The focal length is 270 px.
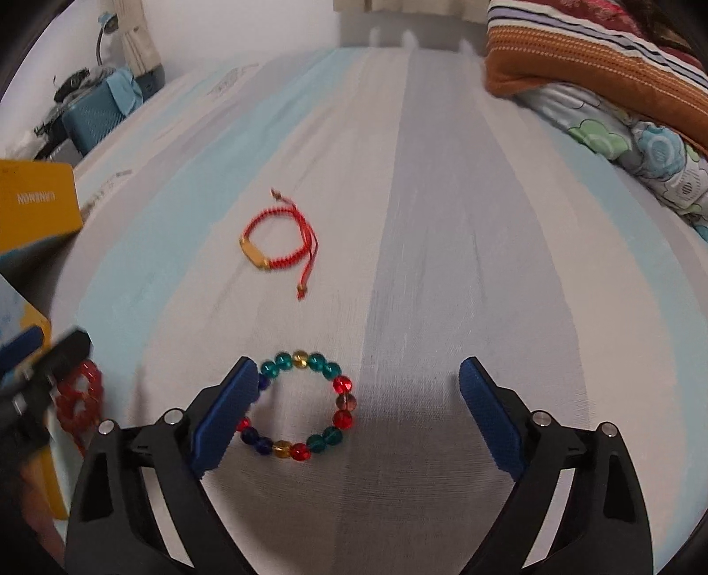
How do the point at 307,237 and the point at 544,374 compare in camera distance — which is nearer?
the point at 544,374

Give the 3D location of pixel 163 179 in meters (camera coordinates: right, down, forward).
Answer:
(-0.281, -0.155, 0.290)

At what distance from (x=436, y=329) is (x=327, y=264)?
84mm

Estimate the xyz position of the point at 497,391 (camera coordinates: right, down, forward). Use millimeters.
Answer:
(49, 37, 85)

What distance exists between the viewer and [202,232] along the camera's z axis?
0.21 metres

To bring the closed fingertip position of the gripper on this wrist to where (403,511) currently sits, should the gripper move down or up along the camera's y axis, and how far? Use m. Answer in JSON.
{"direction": "down", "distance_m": 0.074}

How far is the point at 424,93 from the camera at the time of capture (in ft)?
1.39

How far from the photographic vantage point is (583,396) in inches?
4.82

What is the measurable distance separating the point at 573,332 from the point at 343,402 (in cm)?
16.4

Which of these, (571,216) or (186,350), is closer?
(186,350)

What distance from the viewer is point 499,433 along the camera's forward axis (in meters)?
0.07

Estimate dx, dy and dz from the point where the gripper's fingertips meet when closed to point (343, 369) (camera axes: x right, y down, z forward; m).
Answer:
(-0.011, 0.008, 0.015)

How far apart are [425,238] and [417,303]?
0.06m

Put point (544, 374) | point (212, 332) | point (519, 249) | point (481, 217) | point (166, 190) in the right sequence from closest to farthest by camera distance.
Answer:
point (544, 374), point (212, 332), point (519, 249), point (481, 217), point (166, 190)

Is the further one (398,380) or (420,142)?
(420,142)

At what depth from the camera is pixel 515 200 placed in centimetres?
23.3

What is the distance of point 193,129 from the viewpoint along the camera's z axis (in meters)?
0.40

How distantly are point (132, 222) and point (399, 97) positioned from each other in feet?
1.55

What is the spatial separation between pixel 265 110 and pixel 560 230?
495 millimetres

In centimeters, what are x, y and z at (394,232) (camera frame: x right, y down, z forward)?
(2.5, -4.2, 20.3)

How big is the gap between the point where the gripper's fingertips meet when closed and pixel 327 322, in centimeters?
4.1

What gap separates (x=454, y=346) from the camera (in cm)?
15.0

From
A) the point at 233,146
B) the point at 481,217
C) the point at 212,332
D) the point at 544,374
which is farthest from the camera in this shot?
the point at 233,146

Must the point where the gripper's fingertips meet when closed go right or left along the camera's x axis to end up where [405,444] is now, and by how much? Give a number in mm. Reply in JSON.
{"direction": "right", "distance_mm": 21}

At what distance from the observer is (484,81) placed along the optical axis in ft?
1.56

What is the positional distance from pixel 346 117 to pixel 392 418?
1.297ft

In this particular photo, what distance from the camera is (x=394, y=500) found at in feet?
0.34
